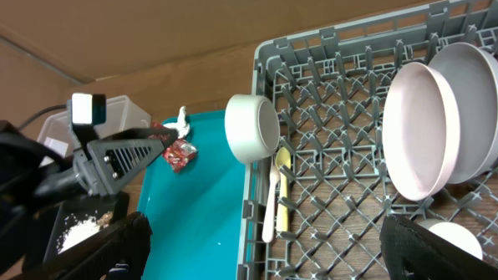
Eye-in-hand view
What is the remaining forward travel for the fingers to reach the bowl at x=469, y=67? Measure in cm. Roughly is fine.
27 cm
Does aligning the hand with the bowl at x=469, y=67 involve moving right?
yes
